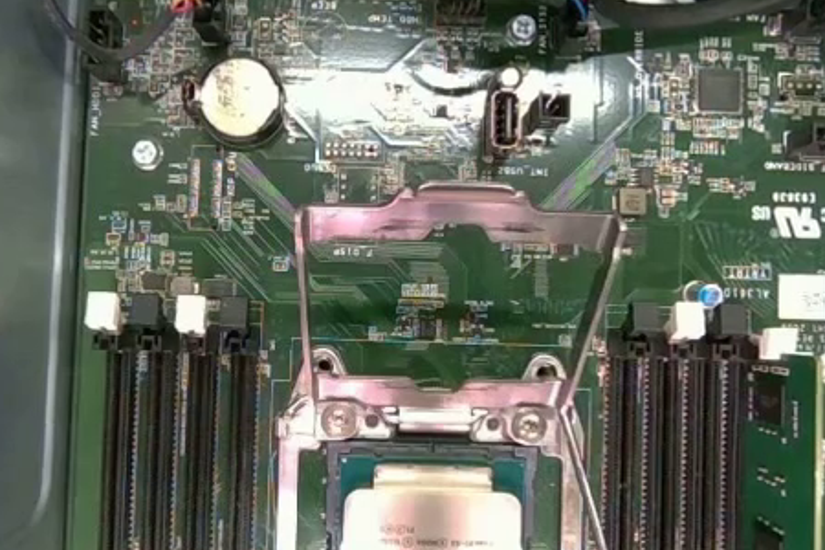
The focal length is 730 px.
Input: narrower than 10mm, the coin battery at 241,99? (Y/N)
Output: N.
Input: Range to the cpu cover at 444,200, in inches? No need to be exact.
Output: ~5in.
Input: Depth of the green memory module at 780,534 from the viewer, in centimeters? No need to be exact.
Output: ~16cm.
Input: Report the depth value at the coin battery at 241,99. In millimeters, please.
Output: ~179mm.
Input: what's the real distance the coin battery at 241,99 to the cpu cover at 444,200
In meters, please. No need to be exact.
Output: ~0.08m.
